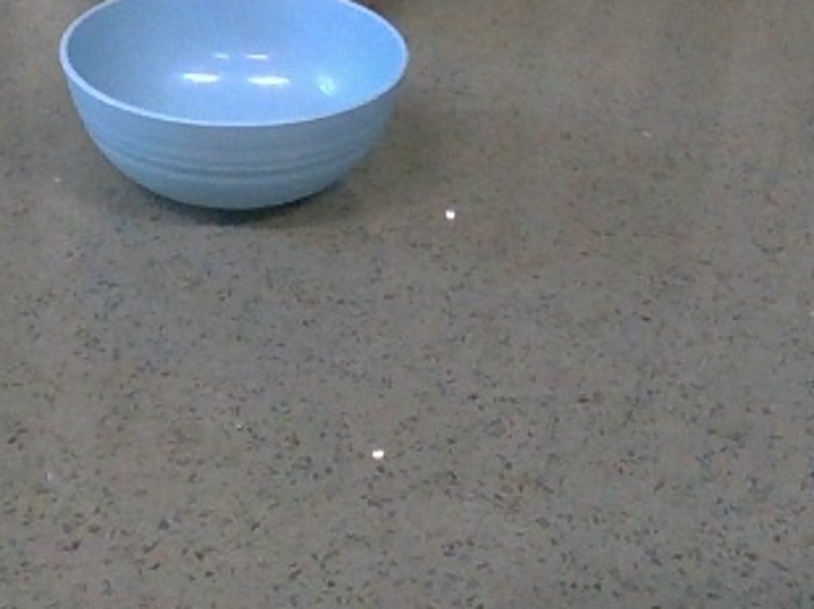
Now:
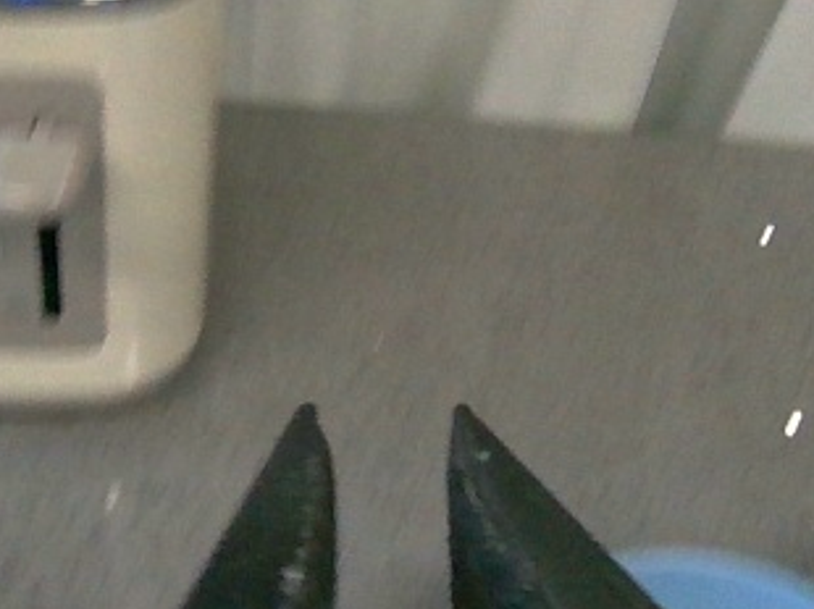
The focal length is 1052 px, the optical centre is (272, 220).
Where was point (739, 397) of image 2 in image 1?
[781, 33]
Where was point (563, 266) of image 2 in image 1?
out of view
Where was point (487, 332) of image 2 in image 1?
[590, 0]
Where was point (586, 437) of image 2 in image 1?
[670, 43]
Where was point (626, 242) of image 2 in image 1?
out of view
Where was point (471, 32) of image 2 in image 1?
out of view
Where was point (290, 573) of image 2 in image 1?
on the gripper
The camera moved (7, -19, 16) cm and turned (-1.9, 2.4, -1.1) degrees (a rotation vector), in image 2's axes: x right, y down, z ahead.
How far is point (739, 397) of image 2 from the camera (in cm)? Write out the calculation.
Same point in image 1: (781, 33)
Lens distortion: small
Without the rotation = (781, 33) rotated by (1.9, -2.4, 1.1) degrees = (734, 10)
Shift in y = 10 - 397 = -387 px
Pixels from centre = 10 - 220 = -210 px
Depth = (focal length * move down - pixels from centre * move ahead) / shift = (1052 * (-19) - (-210) * 16) / (-387) = (-19988 - (-3360)) / (-387) = -16628 / (-387) = 43.0 cm
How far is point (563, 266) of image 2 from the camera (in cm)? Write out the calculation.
Same point in image 1: out of view, so can't triangulate
Depth by eye: about 48.9 cm
